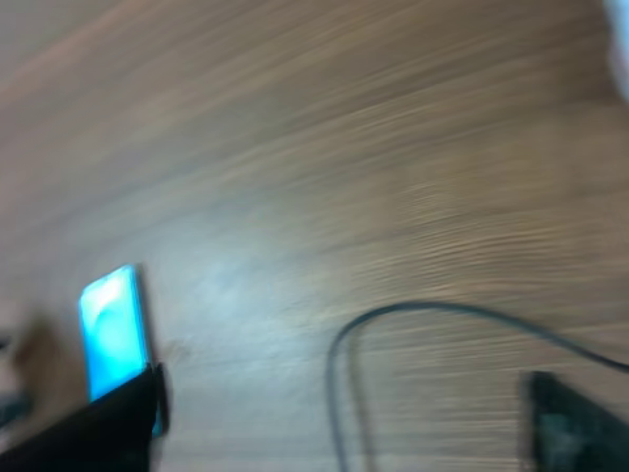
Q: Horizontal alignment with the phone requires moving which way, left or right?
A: left
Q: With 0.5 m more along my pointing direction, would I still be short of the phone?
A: no
